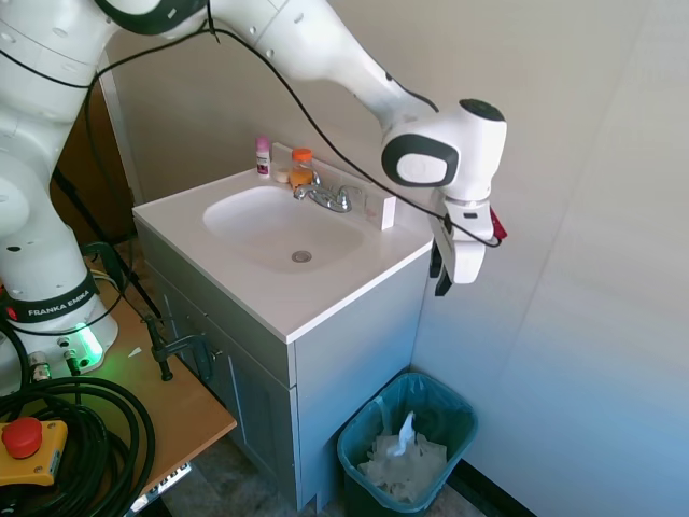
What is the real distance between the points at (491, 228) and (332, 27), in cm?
34.7
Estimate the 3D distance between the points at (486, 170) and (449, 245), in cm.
13.1
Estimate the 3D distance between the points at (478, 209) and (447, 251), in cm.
8.7
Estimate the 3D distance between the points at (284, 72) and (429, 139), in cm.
20.9
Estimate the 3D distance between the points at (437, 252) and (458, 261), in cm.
14.4
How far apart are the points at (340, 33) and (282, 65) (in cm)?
8.5
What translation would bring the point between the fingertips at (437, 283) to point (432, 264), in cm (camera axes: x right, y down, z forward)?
-1.1, -3.7, -0.3
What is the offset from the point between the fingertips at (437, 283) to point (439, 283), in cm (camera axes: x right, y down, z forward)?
-0.7, -0.3, -4.9
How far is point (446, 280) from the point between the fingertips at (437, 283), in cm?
5.6
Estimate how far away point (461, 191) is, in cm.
62.5
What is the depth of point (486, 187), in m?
0.63
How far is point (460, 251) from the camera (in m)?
0.63
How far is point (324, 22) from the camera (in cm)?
50.2
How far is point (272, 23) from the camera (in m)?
0.48
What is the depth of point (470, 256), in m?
0.63
